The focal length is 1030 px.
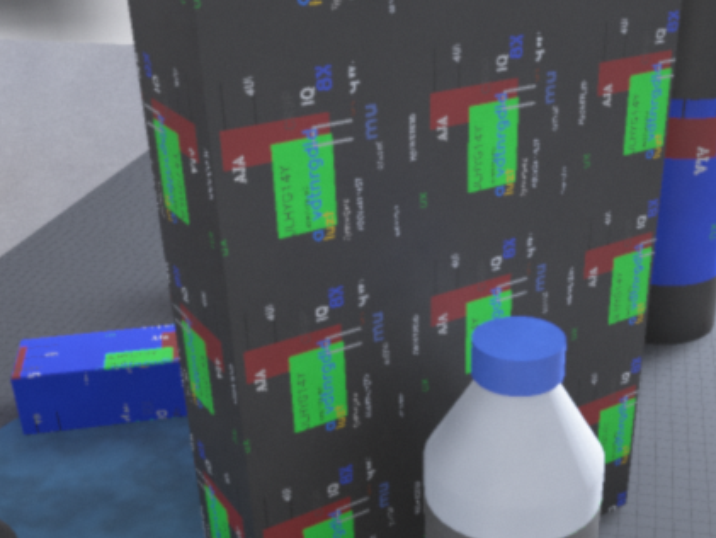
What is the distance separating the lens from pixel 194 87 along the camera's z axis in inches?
11.94

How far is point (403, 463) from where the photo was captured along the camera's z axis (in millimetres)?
388

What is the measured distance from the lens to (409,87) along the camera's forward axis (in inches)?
13.05

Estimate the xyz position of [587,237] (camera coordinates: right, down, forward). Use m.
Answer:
(0.089, -0.012, 0.396)

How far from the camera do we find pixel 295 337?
342mm

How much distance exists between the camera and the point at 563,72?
1.185 feet

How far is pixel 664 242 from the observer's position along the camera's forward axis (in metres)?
0.587

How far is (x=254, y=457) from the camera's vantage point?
0.350 metres

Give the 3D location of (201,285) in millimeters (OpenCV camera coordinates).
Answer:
(-51, 6, 343)

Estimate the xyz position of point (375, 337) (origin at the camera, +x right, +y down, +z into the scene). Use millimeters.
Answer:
(6, 24, 359)

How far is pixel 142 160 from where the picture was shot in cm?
97.0

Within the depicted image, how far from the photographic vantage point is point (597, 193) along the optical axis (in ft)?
1.280

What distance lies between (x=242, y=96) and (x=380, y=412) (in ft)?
0.424
